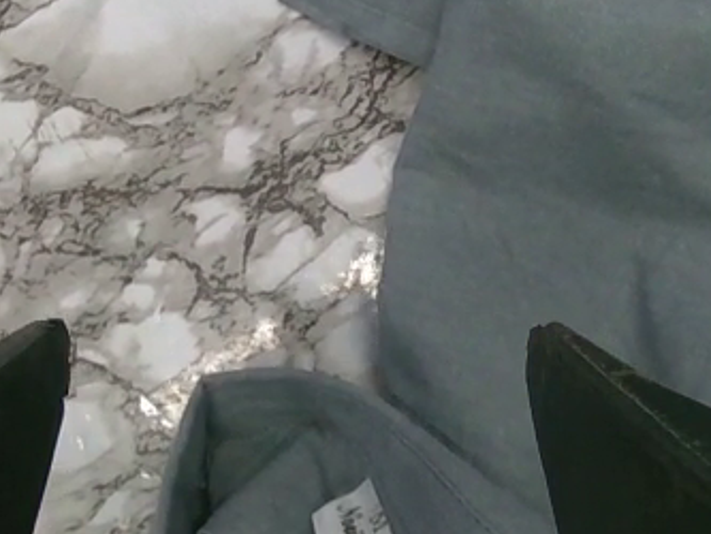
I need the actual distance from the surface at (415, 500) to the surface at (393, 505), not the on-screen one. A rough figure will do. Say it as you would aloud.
eleven millimetres
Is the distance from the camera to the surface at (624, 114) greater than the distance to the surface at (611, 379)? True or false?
true
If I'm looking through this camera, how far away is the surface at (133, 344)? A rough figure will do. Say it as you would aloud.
two hundred seventy-three millimetres
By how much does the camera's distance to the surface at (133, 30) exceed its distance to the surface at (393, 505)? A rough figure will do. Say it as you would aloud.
fifty-two millimetres
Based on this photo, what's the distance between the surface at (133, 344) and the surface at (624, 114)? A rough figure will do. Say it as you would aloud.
one hundred sixty-seven millimetres
